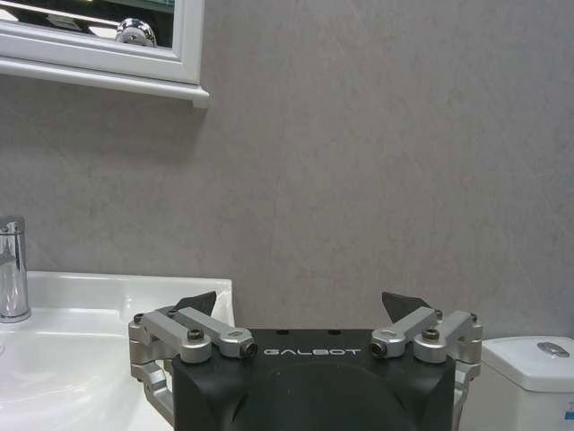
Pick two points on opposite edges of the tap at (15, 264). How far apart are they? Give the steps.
True size ≈ 19.5 cm
Endpoints: (15, 216), (15, 321)
Size in pixels = 321 − 216 = 105 px
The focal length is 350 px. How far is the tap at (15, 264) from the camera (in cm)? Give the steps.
Depth = focal length × true size ÷ size in pixels = 350 × 19.5 ÷ 105 = 65.0 cm
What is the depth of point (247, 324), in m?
0.816
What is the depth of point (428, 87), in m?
0.812
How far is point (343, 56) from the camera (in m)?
0.761
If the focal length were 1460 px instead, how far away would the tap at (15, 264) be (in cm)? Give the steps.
Depth = focal length × true size ÷ size in pixels = 1460 × 19.5 ÷ 105 = 271.1 cm
